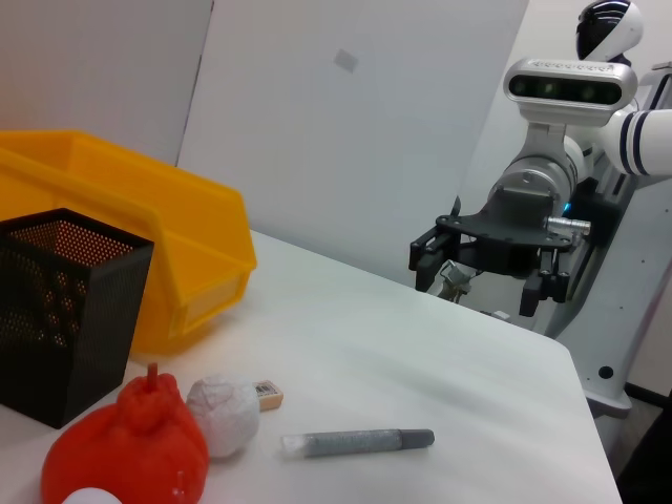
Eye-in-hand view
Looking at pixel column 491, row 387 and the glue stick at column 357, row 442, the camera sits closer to the glue stick at column 357, row 442.
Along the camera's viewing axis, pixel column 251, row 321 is 0.622 metres out.
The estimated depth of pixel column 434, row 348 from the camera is 0.699 metres.
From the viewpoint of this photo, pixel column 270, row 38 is 0.874 metres away.
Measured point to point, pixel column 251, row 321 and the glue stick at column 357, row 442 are 0.201 metres apart.
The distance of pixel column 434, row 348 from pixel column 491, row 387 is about 0.080 metres.
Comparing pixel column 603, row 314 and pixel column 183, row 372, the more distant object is pixel column 603, row 314.
